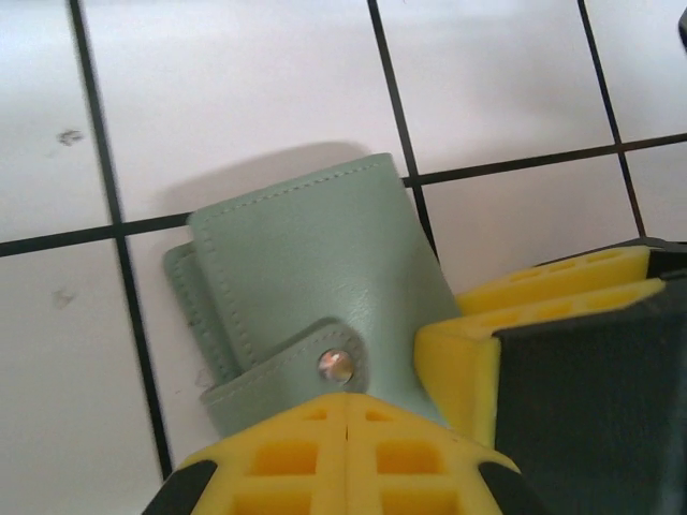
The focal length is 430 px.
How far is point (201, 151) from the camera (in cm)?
13.6
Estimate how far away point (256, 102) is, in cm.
14.2
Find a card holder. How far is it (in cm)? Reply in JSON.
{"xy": [312, 279], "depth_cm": 12.6}
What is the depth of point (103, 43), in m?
0.131
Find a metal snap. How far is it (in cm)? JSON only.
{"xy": [337, 367], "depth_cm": 12.0}
